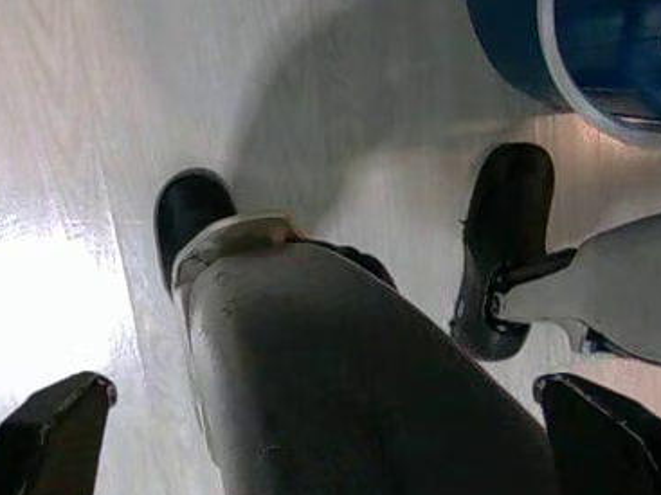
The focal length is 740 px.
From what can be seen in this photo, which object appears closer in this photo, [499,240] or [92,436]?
[92,436]

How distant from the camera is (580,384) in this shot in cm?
10.7

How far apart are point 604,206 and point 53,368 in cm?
48.4

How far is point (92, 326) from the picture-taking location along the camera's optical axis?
0.585 metres

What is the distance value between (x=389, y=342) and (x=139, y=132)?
17.18 inches

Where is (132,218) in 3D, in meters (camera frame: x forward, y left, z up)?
(0.571, 0.156, 0.023)

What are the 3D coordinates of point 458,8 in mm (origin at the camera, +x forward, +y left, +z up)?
(586, -98, 185)

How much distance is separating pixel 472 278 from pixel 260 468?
0.464 m

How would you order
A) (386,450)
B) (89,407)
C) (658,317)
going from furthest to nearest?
(658,317), (386,450), (89,407)

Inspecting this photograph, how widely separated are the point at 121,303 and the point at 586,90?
1.236 feet

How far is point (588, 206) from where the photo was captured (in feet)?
2.115

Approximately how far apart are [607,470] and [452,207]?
1.751 ft

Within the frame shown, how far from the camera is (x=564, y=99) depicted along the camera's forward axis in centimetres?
52.0

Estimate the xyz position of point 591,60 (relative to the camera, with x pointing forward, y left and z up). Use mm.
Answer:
(452, -154, 110)

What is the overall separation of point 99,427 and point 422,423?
60 mm

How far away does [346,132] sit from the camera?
0.590m

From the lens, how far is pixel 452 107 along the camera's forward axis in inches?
23.69

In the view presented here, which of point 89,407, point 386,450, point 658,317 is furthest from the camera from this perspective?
point 658,317

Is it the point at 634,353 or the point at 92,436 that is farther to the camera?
the point at 634,353

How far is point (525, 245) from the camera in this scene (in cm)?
55.8

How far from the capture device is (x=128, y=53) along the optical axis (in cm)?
54.6

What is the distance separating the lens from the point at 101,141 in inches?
21.87
